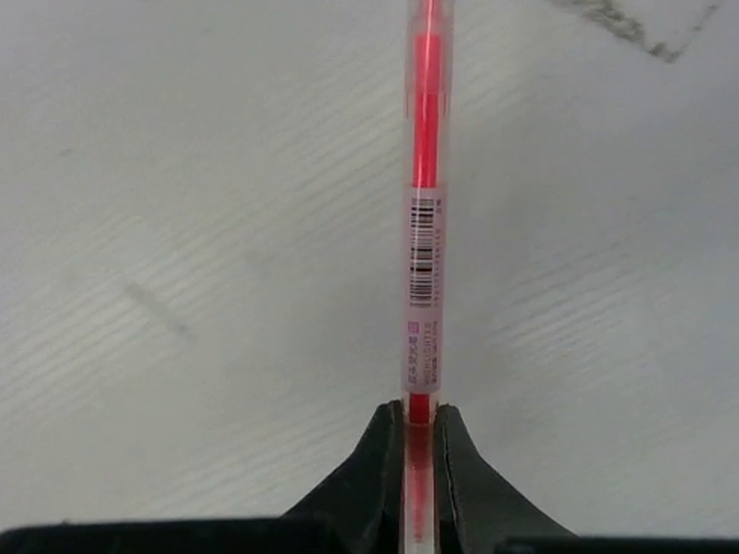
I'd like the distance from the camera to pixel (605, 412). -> 18.3 centimetres
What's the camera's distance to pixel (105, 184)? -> 18.8 centimetres
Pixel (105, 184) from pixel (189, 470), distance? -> 9.7 centimetres
